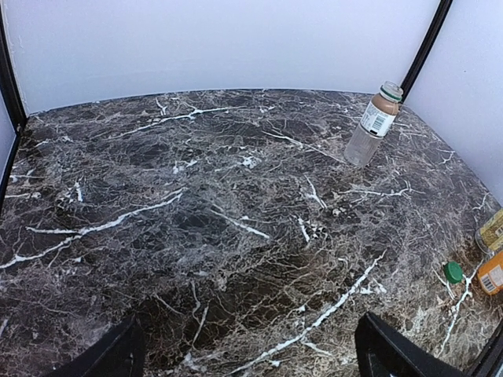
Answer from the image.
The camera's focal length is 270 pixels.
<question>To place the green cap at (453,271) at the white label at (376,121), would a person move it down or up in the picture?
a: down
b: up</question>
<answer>b: up</answer>
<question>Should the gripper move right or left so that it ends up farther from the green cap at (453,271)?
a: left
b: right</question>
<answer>a: left</answer>
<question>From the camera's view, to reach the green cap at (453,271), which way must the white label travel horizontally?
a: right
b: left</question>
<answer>a: right</answer>
